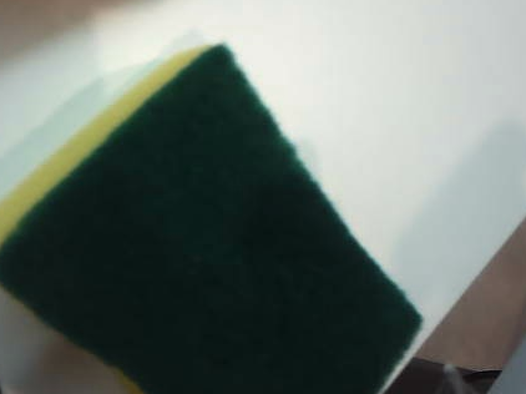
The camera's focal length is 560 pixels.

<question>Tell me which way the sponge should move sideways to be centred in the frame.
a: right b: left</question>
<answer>a: right</answer>
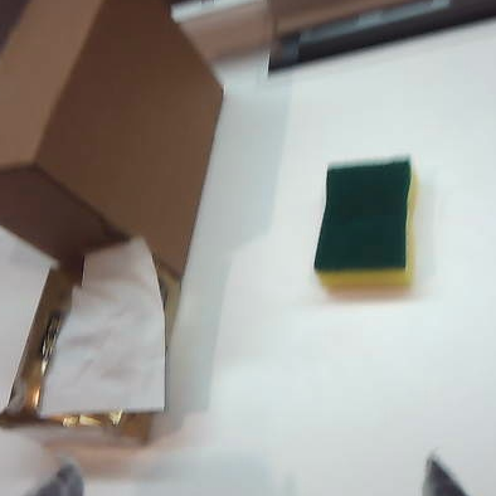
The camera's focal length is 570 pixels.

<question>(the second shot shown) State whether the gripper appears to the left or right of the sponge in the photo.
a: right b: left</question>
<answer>b: left</answer>
